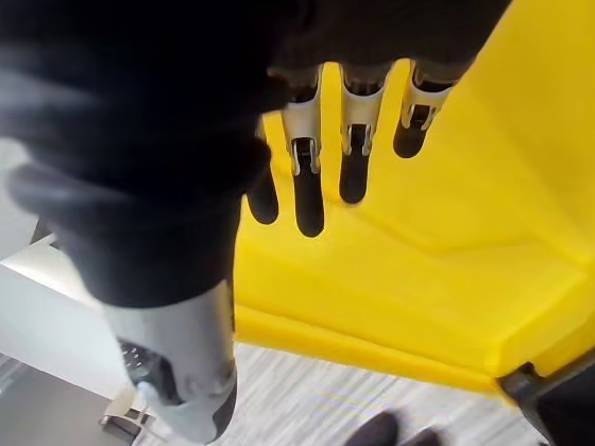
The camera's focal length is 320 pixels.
In this picture, how far from the camera is the spot at pixel (294, 35) in m? Just the number.
0.063
If I'm looking through this camera, how far away is the spot at pixel (511, 357) in m? Just the number.
0.285
From where this photo was taken, how far away is the spot at pixel (267, 196) in m? Just the number.
0.145
The spot at pixel (515, 277) or the spot at pixel (453, 81): which one is nearer the camera?
spot at pixel (453, 81)
The spot at pixel (511, 357) to the spot at pixel (294, 35), how far in m? Just the number.
0.338
i need the depth for the spot at pixel (464, 10)
[m] Just the number.
0.071
Estimate how far from the lens the spot at pixel (205, 267) is. [m] Just the number.
0.066
How much distance lies between the spot at pixel (267, 196) and the spot at pixel (464, 10), point to point in m? Just the number.
0.095
